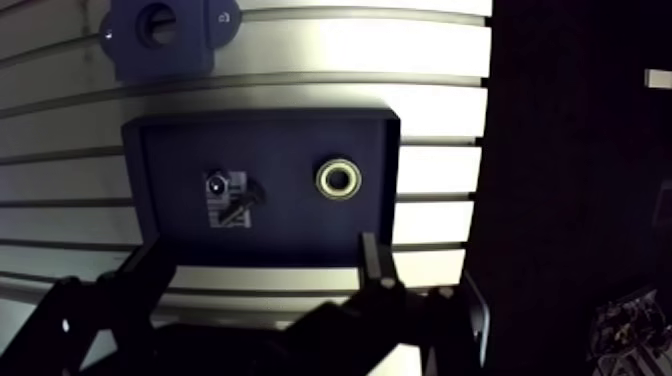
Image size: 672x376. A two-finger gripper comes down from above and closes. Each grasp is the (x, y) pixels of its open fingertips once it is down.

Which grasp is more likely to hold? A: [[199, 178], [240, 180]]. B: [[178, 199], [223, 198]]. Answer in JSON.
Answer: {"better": "A", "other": "slips"}

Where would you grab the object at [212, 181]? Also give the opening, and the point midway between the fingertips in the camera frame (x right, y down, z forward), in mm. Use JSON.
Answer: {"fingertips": [[196, 180], [244, 179]], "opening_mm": 40, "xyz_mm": [-90, -15, 299]}

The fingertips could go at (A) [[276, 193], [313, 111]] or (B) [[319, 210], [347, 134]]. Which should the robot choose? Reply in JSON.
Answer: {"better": "B", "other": "misses"}

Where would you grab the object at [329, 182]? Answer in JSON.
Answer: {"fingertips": [[301, 180], [372, 170]]}

